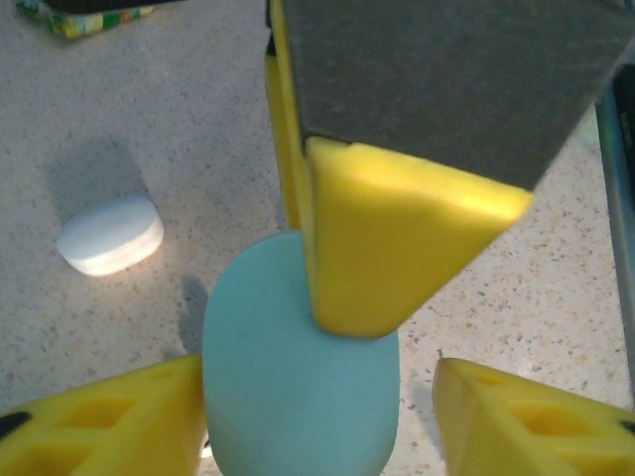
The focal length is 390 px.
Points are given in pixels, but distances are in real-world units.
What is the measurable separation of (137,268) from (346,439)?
0.21 metres

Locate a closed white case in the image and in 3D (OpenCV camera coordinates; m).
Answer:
[111,235], at (-0.122, -0.001, 0.227)

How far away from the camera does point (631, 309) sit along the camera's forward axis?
0.740 feet

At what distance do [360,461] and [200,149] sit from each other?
28.0cm

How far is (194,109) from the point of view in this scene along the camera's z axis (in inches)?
13.42

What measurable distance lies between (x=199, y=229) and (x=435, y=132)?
23.4cm

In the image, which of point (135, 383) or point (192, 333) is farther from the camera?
point (192, 333)

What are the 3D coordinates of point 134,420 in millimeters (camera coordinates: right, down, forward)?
(-31, 31, 65)

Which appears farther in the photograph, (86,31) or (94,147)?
(86,31)

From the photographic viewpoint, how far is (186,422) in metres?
0.08

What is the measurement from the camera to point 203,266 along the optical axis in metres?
0.24

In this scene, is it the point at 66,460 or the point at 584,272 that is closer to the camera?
the point at 66,460

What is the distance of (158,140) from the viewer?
0.32m

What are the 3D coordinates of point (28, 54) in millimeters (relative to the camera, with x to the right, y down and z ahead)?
(-300, -191, 397)

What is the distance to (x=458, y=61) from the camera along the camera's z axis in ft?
0.14

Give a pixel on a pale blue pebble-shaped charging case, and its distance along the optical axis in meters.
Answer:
(298,377), 0.075 meters

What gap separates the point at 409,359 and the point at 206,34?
0.40 m

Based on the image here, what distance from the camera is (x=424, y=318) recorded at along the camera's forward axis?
223 millimetres

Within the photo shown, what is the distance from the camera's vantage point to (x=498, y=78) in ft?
0.14
